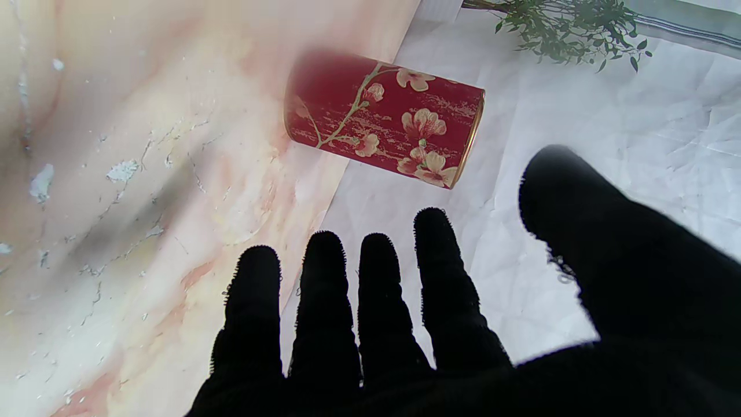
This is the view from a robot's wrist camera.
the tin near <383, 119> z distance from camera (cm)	28.1
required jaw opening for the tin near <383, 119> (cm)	9.5
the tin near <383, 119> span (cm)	18.4
